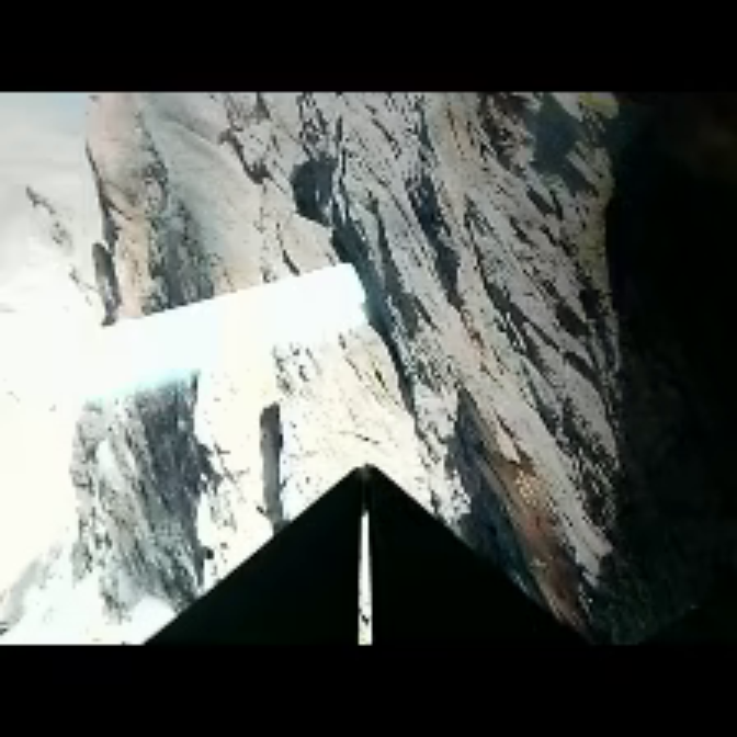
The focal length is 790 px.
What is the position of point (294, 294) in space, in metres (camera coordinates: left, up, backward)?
(0.039, 0.065, -0.607)

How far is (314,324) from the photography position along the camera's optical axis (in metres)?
0.61

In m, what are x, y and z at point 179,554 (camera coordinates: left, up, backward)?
(0.111, -0.118, -0.529)

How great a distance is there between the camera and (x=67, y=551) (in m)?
0.51

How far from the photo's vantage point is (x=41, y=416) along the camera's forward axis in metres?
0.52

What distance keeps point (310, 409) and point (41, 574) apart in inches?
8.45

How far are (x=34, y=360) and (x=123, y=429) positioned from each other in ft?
0.25

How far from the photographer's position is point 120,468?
0.53m

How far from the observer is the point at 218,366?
0.57m

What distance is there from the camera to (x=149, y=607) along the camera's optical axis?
0.51 meters

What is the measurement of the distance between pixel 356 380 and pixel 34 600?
0.27 metres

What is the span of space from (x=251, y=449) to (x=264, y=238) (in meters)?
0.17

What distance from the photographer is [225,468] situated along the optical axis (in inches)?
21.82

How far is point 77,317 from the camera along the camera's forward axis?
54.9 cm

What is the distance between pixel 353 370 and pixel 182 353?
13.0 cm

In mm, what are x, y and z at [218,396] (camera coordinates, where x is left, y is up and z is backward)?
(90, -13, -566)

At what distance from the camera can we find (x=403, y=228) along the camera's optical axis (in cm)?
65.2

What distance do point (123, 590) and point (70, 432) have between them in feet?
0.36
